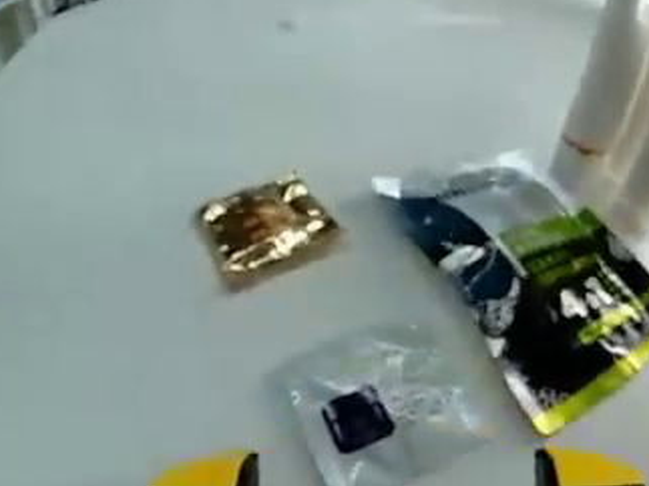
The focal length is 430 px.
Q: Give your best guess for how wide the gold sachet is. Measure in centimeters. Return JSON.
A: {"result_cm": 6.3}
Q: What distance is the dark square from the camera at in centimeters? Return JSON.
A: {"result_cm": 15.4}
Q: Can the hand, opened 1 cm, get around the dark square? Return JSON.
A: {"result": false}
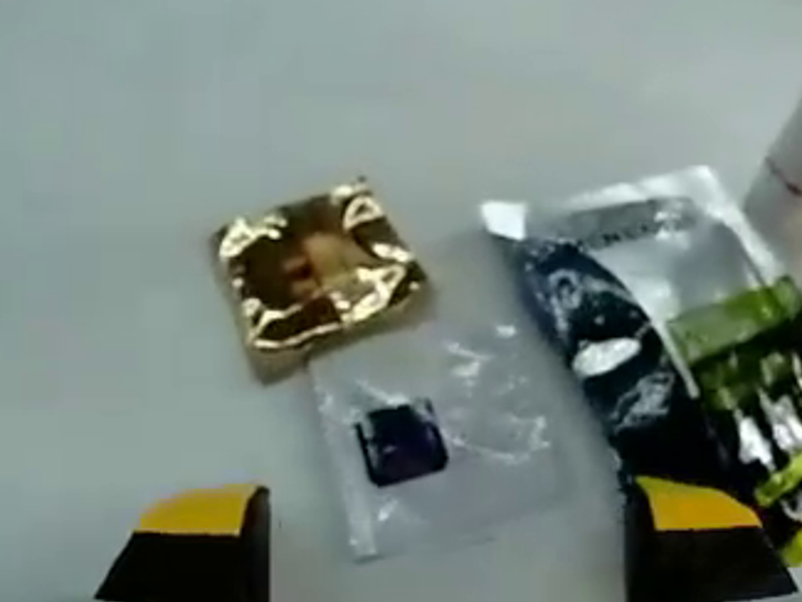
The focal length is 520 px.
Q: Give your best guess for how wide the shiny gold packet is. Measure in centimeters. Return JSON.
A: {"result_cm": 6.1}
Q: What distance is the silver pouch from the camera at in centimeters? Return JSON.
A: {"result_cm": 19.4}
